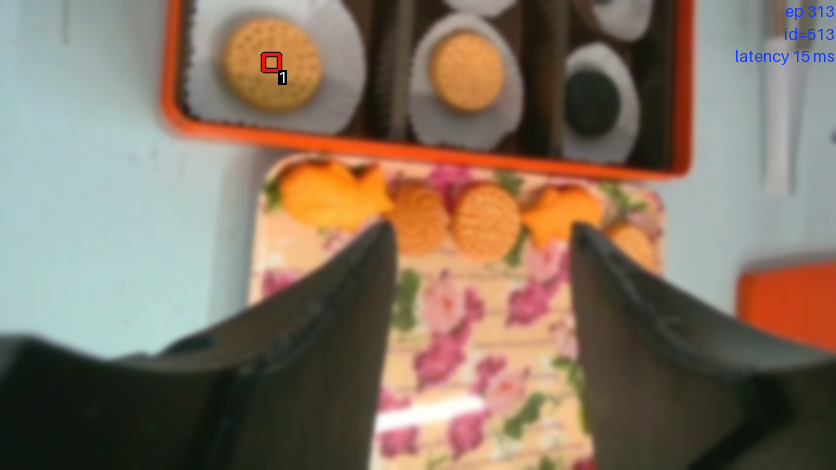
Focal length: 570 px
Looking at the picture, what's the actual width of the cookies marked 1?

roughly 5 cm

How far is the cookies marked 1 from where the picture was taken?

Depth: 29 cm.

